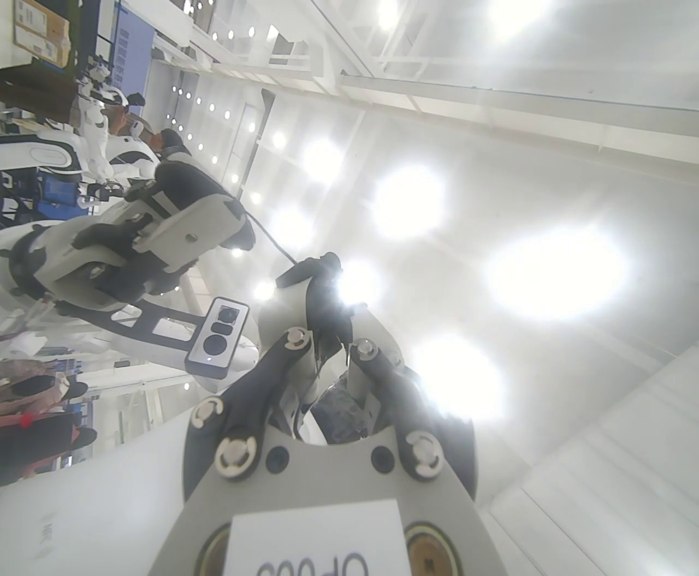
Taking point (469, 76) as the reference, how far behind it is point (155, 400) in depth?
A) 3.08 m
B) 5.56 m
C) 1.71 m
D) 10.01 m
Answer:
C)
Which of these is closer to the viewer: point (475, 345) or point (350, 28)?
A) point (350, 28)
B) point (475, 345)
Answer:
B)
In this picture, how far from the camera is point (500, 126)?
A) 2.24 m
B) 3.48 m
Answer:
B)
the camera and point (544, 554) less than 7 m apart?
A) No
B) Yes
Answer:
B)
What distance separates point (608, 183) from the camera?
A) 13.24 m
B) 2.81 m
C) 6.10 m
D) 28.75 m
Answer:
B)
